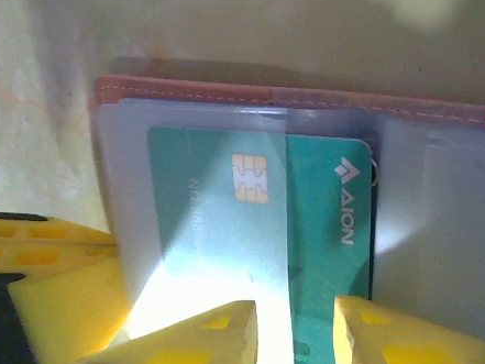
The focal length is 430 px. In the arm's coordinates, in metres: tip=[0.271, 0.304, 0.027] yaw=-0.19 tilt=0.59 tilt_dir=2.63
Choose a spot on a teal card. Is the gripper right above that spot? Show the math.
Teal card: pixel (318, 204)
Where the gripper would land: (317, 296)
Offset right in the picture ≈ 0.001 m
Offset up in the picture ≈ 0.024 m
Picture right, in the arm's axes = (cos(yaw), sin(yaw)) = (cos(-0.19), sin(-0.19)) = (0.982, -0.189)
Picture up, in the arm's axes = (-sin(yaw), cos(yaw)) = (0.189, 0.982)
Move = offset right × picture right + offset up × picture up = 0.001 × (0.982, -0.189) + 0.024 × (0.189, 0.982) = (0.006, 0.023) m
Goal = tip + move = (0.271, 0.304) + (0.006, 0.023) = (0.277, 0.327) m
Length of the move = √(0.006² + 0.023²) = 0.024 m
Lined up (within 0.02 m)? 0.024 ≥ 0.02, so no
